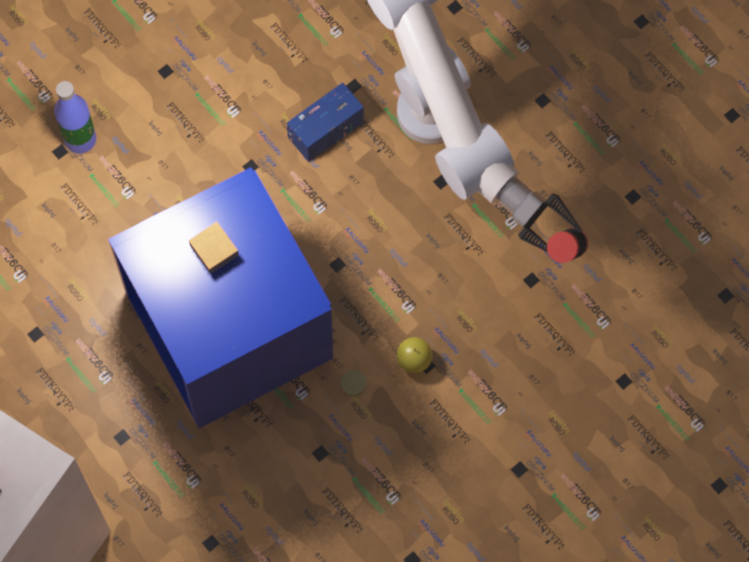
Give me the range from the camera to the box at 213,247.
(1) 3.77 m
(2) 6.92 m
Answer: (1) 3.77 m
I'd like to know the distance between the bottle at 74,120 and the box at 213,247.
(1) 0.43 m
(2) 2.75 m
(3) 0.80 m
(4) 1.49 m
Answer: (1) 0.43 m
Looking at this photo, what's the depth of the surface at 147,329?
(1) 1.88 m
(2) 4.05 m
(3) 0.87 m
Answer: (2) 4.05 m
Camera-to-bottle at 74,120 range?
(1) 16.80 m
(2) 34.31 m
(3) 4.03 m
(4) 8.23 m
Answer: (3) 4.03 m
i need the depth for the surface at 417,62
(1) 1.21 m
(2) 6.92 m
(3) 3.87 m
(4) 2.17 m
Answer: (3) 3.87 m
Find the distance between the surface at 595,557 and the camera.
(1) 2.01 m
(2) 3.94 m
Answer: (2) 3.94 m
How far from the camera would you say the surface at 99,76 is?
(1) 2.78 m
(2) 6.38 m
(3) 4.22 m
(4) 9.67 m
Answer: (3) 4.22 m
